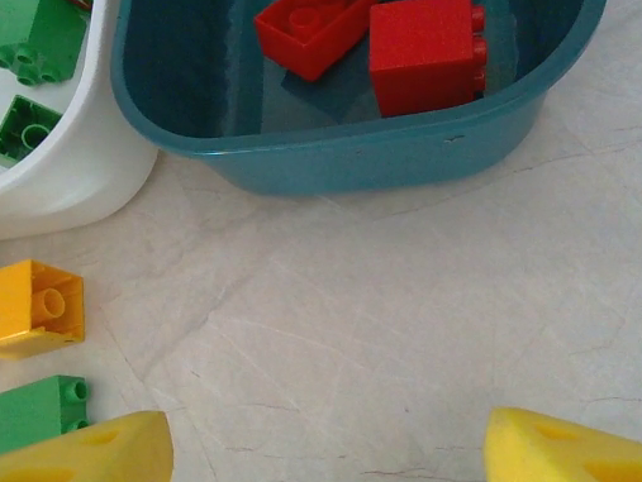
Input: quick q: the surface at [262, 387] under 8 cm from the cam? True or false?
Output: False.
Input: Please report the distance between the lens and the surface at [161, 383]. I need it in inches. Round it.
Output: 8 in.
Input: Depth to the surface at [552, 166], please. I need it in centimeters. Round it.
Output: 19 cm.
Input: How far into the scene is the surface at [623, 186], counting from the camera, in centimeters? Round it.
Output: 18 cm.
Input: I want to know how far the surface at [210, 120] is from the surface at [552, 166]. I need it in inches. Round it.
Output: 6 in.
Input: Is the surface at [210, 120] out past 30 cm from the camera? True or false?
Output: False.
